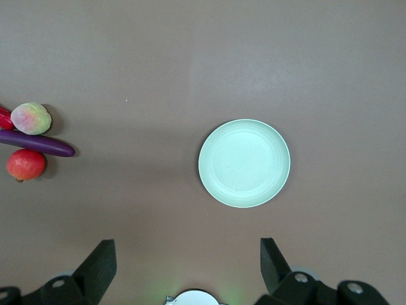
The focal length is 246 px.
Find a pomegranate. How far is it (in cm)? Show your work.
Position in the image: (26, 164)
Edges: (15, 177), (36, 152)
Size in pixels = sqrt((36 - 15)**2 + (177 - 152)**2) = 33 px
Actual size ~ 7.7 cm
Depth = focal length * actual size / size in pixels = 246 * 7.7 / 33 = 57.4 cm
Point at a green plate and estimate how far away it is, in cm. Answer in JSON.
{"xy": [244, 163], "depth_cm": 62.5}
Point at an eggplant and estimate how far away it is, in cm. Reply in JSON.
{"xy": [38, 144], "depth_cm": 60.2}
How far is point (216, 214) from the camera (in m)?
0.665
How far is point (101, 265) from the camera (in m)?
0.127
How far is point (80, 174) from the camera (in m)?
0.656
